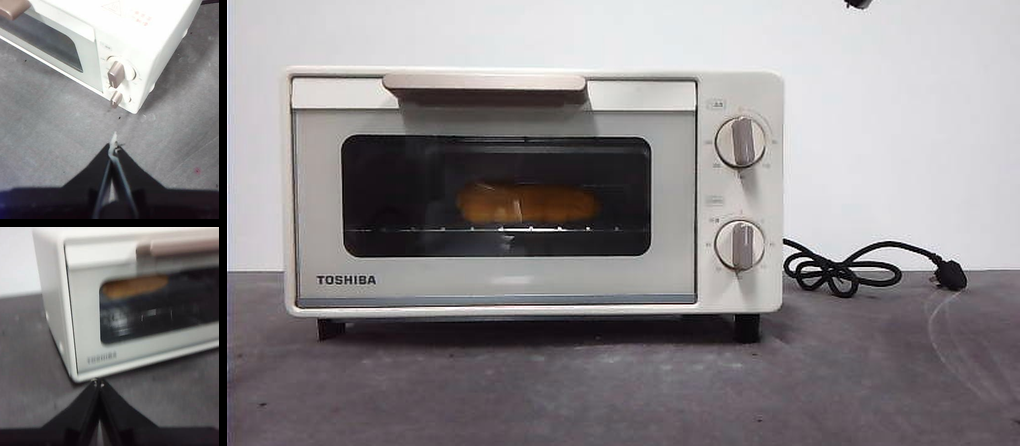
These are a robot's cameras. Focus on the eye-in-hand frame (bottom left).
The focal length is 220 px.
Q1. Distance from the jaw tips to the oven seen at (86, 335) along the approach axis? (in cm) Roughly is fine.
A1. 14 cm along the approach axis.

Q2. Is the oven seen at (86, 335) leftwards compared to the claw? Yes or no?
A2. Yes.

